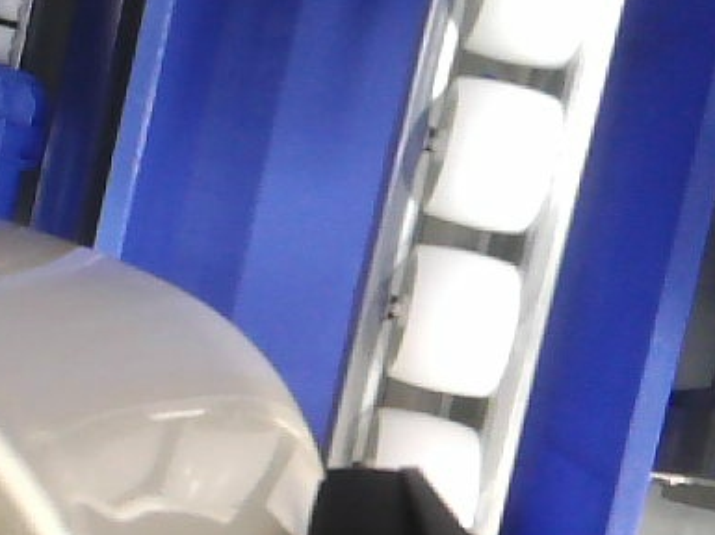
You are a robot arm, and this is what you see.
Guess how far the spot at pixel (305, 368) is from the lens. A rough figure will do.
The depth is 649 mm.

What is the depth value of the spot at pixel (513, 147)? A rough figure will do.
The camera is 196 mm from the spot at pixel (513, 147).

the spot at pixel (186, 500) further from lens than the spot at pixel (571, 199)
(Y/N)
N

What's the 3D distance the spot at pixel (186, 500) to the spot at pixel (571, 199)? A rough figure will do.
roughly 133 mm

What is the distance between the camera and the spot at pixel (116, 326)? A rough figure will do.
Around 105 mm.

For this image, determine the depth of the spot at pixel (216, 374). A rough figure will do.
That's 114 mm.

Not the pixel distance, the real one: how far is the spot at pixel (216, 374) from the spot at pixel (513, 147)? A rough figure will do.
~103 mm

What's the as-the-crow-flies distance from the spot at pixel (116, 326) to the spot at pixel (305, 368)? A rough figure will do.
Approximately 548 mm.

